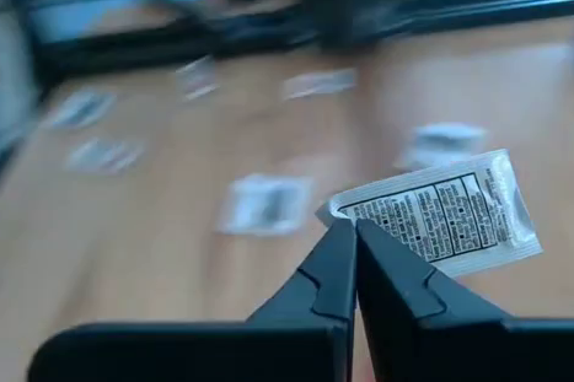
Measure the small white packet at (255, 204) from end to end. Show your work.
Real size ~ 6.6 cm
Endpoints: (228, 203), (305, 208)
Size in pixels = sqrt((305 - 228)**2 + (208 - 203)**2) = 77 px
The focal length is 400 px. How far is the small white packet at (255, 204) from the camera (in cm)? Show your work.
Distance = focal length * real size / size in pixels = 400 * 6.6 / 77 = 34.3 cm
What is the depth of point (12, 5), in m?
0.430
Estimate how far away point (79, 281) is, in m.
0.300
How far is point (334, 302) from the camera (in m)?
0.063
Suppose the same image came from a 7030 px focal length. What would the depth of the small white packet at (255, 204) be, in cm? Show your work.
Distance = focal length * real size / size in pixels = 7030 * 6.6 / 77 = 602.6 cm
